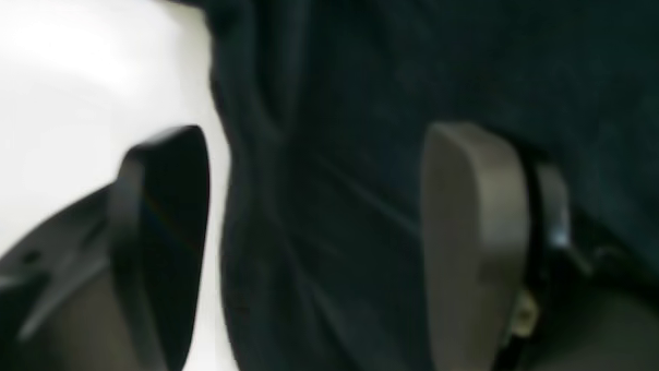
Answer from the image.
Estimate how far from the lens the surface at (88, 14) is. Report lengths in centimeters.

16.2 cm

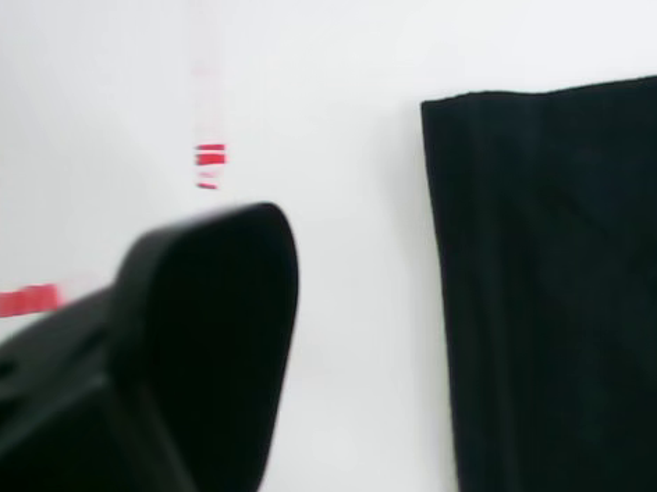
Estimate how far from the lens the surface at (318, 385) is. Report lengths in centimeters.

21.9 cm

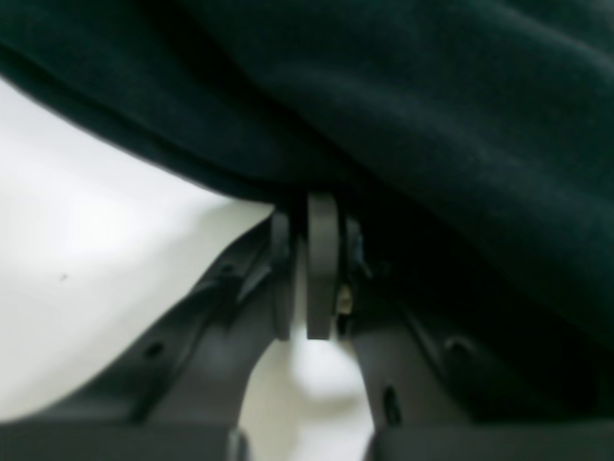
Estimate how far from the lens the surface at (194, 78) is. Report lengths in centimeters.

10.7 cm

